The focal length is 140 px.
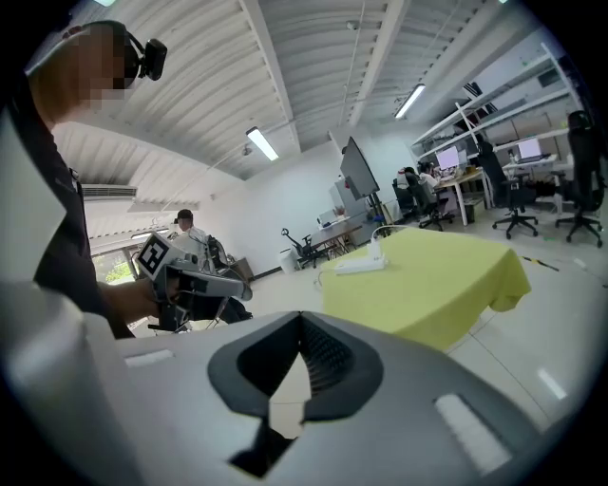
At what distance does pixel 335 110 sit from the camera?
233.7 centimetres

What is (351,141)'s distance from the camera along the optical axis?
1.411 meters

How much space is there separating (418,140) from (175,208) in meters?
6.515

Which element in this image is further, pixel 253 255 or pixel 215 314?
pixel 253 255

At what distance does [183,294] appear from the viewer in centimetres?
19.7

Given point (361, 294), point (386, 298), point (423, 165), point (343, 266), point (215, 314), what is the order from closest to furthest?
point (215, 314) → point (386, 298) → point (361, 294) → point (343, 266) → point (423, 165)

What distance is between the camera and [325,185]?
3.496 m

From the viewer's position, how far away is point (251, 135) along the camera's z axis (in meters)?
1.706

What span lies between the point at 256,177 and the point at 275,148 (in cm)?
98.0

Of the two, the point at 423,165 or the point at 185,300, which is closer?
the point at 185,300

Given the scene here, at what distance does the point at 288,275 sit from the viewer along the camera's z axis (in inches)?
131.45

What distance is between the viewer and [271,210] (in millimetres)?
3702

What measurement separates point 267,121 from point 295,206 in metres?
2.039

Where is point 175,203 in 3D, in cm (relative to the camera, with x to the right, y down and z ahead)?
(-342.1, -99.5, 299.0)

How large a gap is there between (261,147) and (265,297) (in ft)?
9.084

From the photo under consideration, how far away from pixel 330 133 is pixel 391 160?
5.769ft

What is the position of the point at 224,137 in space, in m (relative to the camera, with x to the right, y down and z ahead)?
(-1.336, -1.755, 1.922)

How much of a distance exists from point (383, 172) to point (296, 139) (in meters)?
2.265

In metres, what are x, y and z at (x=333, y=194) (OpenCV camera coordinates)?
(0.693, -1.080, 3.168)

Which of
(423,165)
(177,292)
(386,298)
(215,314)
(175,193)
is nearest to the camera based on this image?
(177,292)

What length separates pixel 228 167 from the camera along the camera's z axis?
2873 millimetres

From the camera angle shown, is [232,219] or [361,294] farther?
[232,219]

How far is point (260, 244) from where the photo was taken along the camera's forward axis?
3880mm
